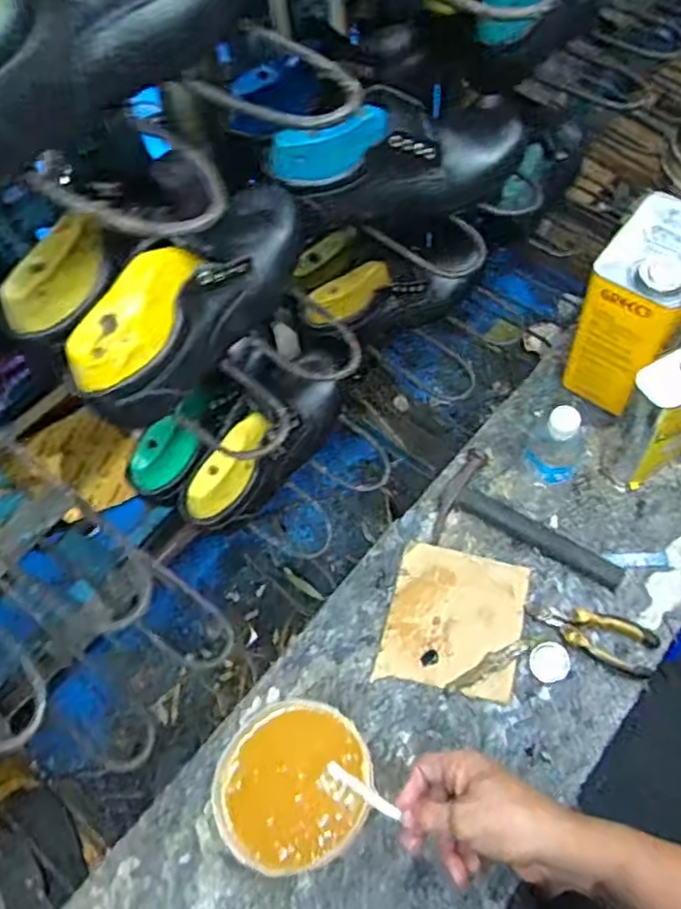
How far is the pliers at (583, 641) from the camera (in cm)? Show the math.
Edge pixels: (526, 611), (653, 670)
True span parallel to the image plane ≈ 16.1 cm
Span in the image = sqrt((653 - 526)^2 + (670 - 611)^2) = 140 px
Focal length ≈ 670 px
Depth = focal length * true span / span in the image = 670 * 16.1 / 140 = 77.1 cm
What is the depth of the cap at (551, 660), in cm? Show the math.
Edge pixels: (527, 663), (571, 663)
True span parallel to the image plane ≈ 5.0 cm
Span in the image = 571 - 527 = 44 px
Depth = focal length * true span / span in the image = 670 * 5.0 / 44 = 76.1 cm
